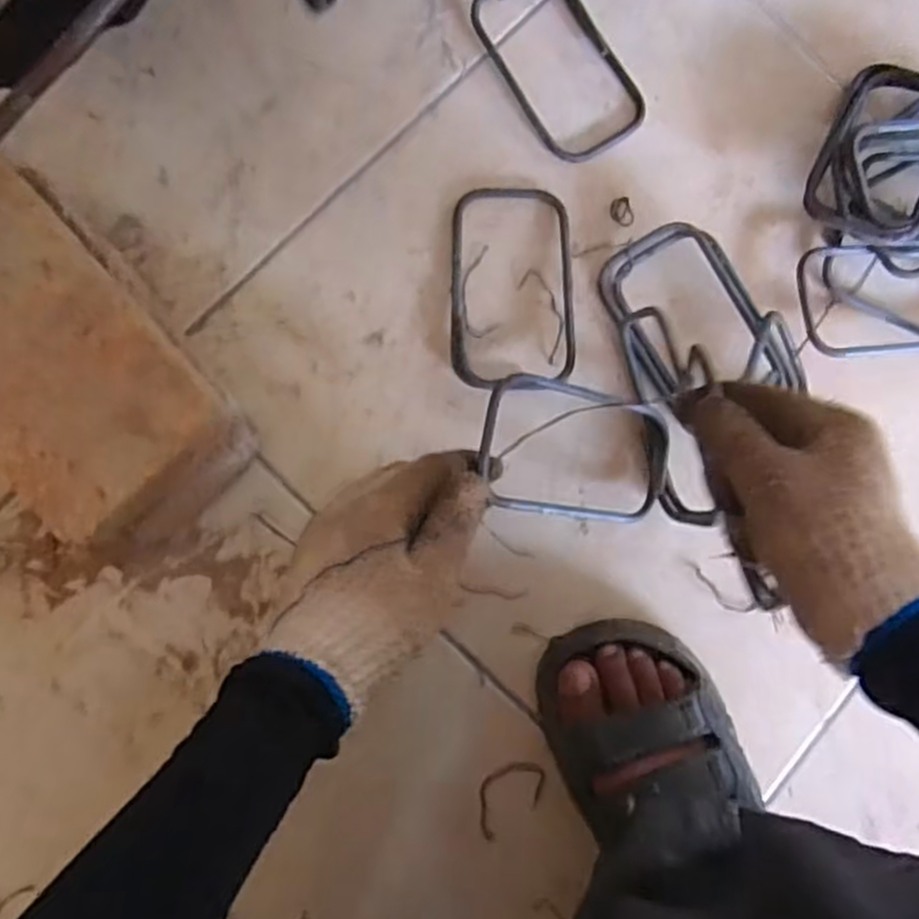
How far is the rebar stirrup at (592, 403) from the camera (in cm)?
48.4
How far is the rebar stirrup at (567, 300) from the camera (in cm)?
52.9
